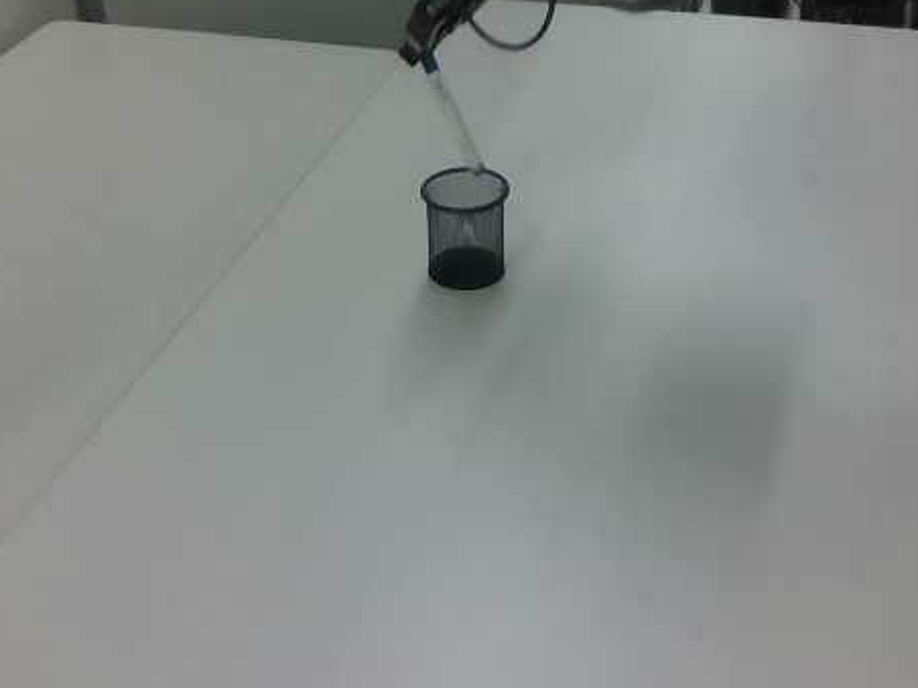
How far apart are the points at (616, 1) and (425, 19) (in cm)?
21.2
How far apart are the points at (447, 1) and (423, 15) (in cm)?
2.5
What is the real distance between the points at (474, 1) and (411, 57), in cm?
9.2
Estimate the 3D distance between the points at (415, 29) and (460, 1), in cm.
5.6
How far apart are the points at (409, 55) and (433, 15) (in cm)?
9.0
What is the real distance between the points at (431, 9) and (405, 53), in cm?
9.3
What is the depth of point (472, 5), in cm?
113.5
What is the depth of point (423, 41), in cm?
115.5
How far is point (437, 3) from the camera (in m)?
1.11
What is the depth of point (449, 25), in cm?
115.7
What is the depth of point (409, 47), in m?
1.19
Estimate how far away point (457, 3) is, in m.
1.12
